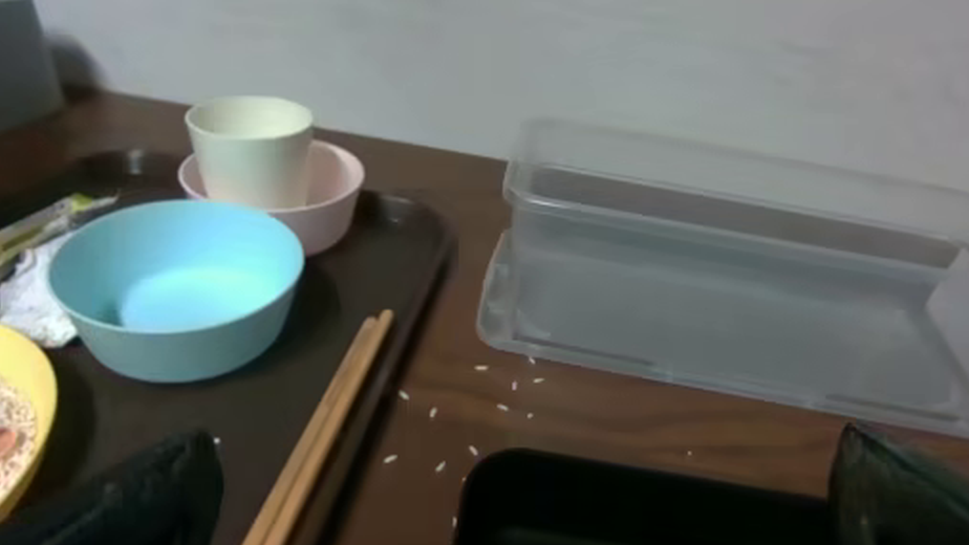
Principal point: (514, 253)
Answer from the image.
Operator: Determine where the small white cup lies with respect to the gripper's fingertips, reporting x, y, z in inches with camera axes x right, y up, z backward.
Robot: (-6.4, 3.8, -10.7)
